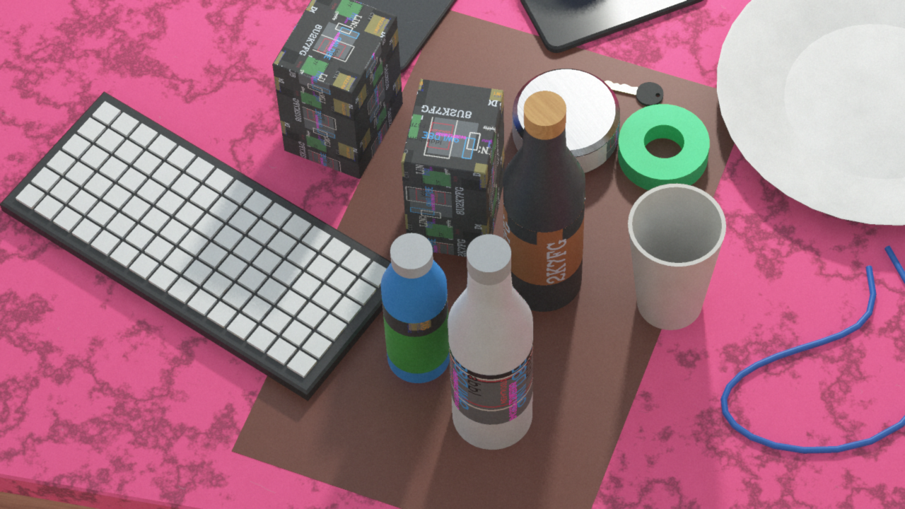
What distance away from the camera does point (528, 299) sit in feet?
6.526

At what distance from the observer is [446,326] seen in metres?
1.929

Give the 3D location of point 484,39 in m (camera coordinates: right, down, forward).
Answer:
(0.026, -0.175, 2.135)

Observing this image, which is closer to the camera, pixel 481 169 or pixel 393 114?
pixel 481 169

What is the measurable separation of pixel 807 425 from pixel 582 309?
19.4 centimetres

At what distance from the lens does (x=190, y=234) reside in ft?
6.641

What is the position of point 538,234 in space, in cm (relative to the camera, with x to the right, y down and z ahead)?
(6.3, -1.5, 190.5)

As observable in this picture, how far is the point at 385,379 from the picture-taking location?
1973mm

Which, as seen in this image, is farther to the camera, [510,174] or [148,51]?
[148,51]

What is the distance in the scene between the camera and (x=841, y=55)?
211.4cm

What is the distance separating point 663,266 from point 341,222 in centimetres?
28.7

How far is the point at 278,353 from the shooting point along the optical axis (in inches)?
77.46

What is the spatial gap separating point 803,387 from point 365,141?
1.279ft

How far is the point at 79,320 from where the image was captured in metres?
2.006

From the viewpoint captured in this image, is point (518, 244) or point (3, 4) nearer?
point (518, 244)

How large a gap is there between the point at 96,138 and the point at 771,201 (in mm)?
536

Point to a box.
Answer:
(339, 83)

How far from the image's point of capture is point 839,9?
2.132 m
